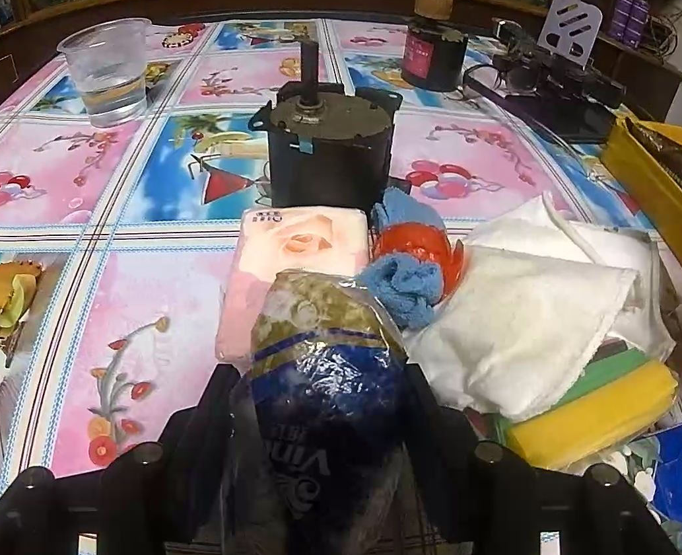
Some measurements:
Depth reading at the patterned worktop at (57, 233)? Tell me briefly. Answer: About 7.5 inches from the camera.
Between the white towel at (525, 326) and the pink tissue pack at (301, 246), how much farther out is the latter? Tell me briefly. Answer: Something like 1.5 inches.
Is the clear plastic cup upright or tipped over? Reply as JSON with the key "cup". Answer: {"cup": "upright"}
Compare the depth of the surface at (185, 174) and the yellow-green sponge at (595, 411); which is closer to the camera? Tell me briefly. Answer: The yellow-green sponge at (595, 411) is closer.
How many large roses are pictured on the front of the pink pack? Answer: There is one large rose pictured on it.
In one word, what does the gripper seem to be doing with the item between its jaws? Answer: Grasping
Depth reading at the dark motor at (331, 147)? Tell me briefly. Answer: It's roughly 6.4 inches from the lens.
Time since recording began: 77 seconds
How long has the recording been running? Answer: 77 seconds
